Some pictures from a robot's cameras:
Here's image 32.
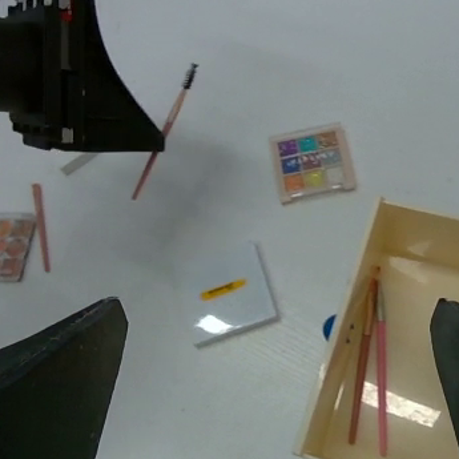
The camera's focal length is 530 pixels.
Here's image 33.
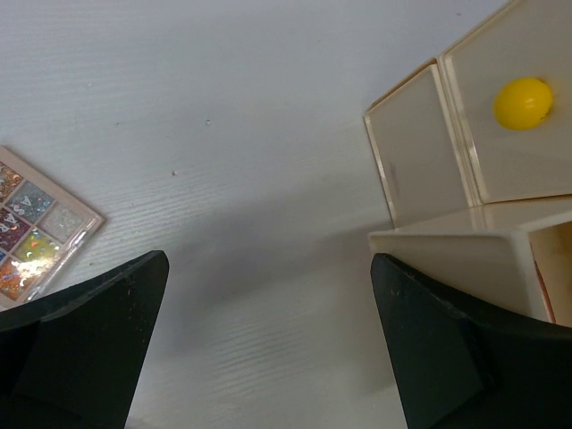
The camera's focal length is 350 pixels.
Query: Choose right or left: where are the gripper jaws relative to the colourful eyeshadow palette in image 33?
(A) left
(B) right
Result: B
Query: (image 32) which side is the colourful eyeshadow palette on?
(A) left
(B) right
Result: B
